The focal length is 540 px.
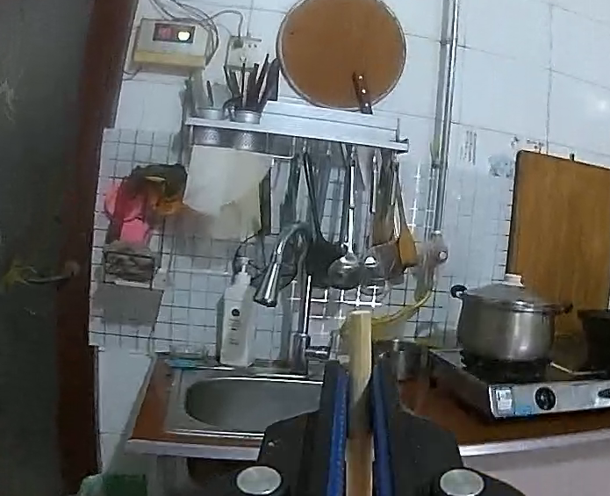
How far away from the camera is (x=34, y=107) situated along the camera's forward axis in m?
1.363

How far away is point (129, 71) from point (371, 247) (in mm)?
823

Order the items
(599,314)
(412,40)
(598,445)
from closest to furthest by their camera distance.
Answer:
(598,445) → (599,314) → (412,40)

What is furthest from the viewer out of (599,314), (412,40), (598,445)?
(412,40)

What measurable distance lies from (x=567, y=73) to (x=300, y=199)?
1.023 meters

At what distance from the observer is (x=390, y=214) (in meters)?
1.464

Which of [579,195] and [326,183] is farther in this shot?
[579,195]

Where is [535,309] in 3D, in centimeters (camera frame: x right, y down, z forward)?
(53.0, 14.3, 116.9)

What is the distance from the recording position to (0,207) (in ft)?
4.488

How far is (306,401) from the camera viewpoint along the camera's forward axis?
1197mm

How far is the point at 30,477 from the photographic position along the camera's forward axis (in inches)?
56.00

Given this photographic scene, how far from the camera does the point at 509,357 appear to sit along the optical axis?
117.7 cm

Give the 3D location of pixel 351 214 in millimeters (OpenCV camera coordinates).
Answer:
(123, -89, 1433)

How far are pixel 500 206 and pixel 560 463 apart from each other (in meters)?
0.804

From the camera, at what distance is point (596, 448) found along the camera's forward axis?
3.673ft

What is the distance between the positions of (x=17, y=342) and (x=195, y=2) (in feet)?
3.574

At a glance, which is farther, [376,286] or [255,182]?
[376,286]

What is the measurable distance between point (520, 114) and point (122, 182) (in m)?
1.210

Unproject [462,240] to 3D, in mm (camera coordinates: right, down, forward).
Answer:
(464, -24, 1554)

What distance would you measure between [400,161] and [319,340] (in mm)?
548

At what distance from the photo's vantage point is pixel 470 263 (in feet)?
5.129

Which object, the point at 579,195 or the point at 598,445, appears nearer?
the point at 598,445

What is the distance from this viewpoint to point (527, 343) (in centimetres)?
117.2
